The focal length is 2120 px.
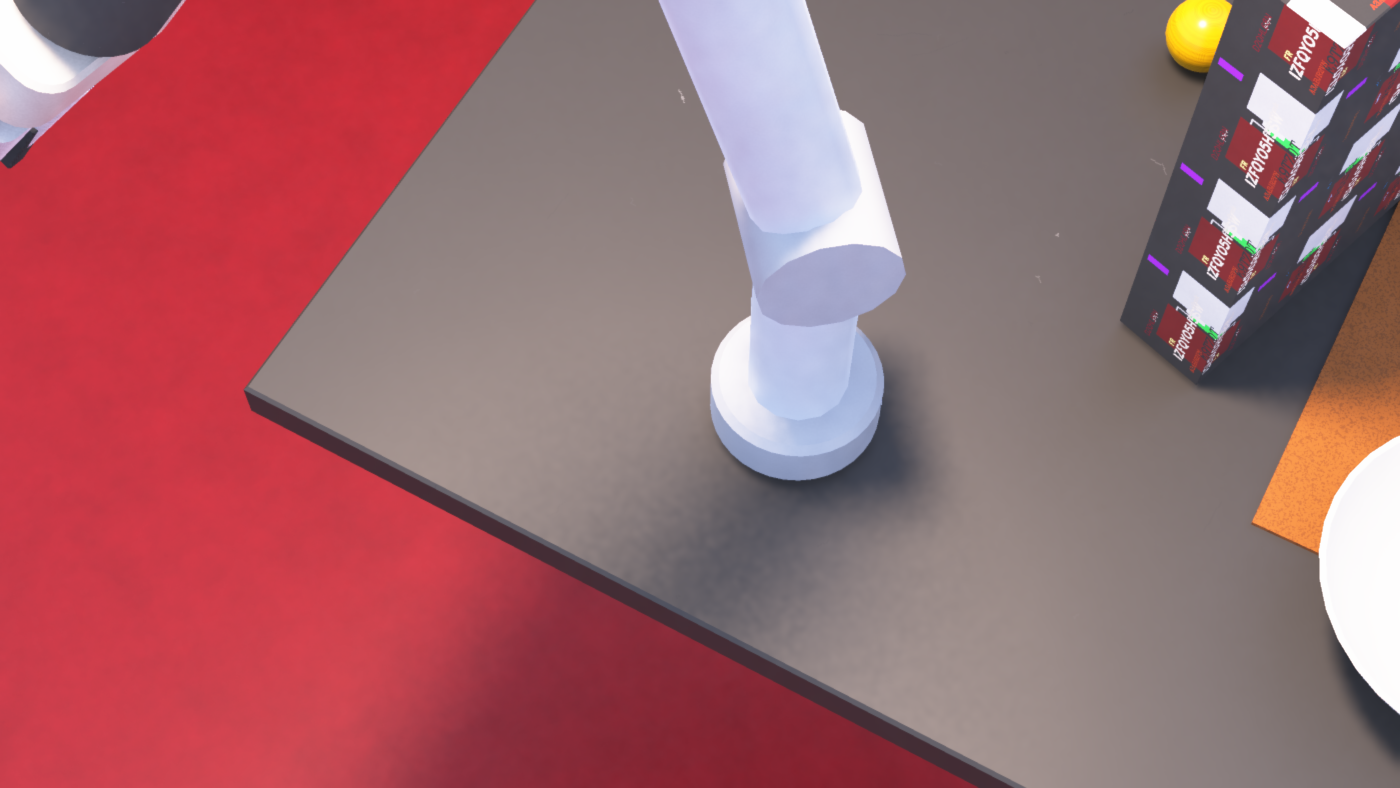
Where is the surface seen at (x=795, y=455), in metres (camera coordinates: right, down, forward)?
(0.048, 0.031, 1.057)

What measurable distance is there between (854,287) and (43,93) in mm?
388

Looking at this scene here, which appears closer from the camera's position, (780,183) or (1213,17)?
(780,183)

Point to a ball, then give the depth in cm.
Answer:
(1196,32), 117.8 cm

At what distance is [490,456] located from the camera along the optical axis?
1091mm

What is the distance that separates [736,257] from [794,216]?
9.97 inches

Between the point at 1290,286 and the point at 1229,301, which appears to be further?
the point at 1290,286

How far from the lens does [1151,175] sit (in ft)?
3.86

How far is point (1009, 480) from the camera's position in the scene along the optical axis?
3.564 feet

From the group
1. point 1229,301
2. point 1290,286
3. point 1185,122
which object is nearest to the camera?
point 1229,301

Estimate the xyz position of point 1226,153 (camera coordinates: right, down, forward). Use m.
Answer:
(0.239, -0.109, 0.965)

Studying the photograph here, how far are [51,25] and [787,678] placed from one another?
1.723ft

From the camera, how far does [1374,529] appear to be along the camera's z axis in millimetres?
1051

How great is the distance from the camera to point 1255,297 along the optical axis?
1067mm

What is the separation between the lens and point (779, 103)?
0.82 m

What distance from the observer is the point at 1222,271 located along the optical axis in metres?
1.03

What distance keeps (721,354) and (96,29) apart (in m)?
0.48

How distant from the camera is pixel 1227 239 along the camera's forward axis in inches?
39.62
